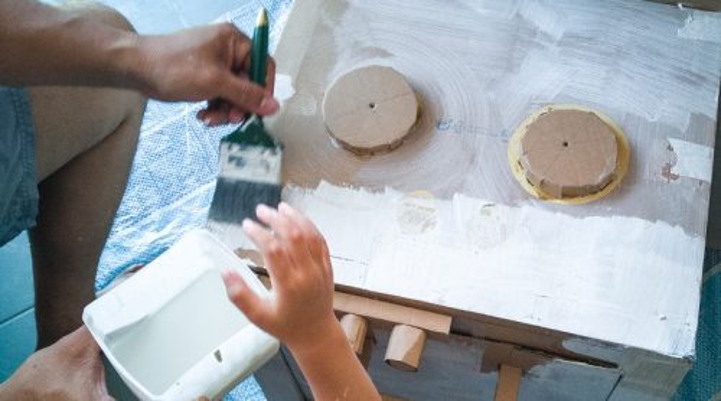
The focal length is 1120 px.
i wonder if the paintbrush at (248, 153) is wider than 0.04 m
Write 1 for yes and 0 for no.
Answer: 1
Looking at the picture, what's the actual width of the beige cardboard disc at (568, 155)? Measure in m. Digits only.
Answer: 0.115
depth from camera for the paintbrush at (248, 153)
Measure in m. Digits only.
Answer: 1.104
